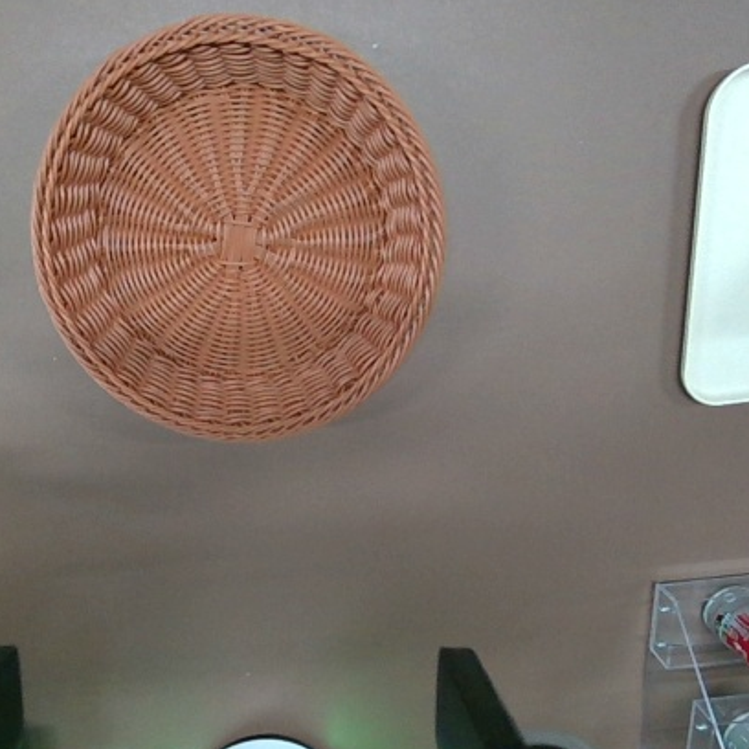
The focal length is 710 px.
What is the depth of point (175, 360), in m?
0.580
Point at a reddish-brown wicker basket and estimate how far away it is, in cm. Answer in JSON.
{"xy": [239, 197], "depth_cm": 53.5}
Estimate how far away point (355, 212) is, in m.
0.540
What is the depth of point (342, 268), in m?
0.556
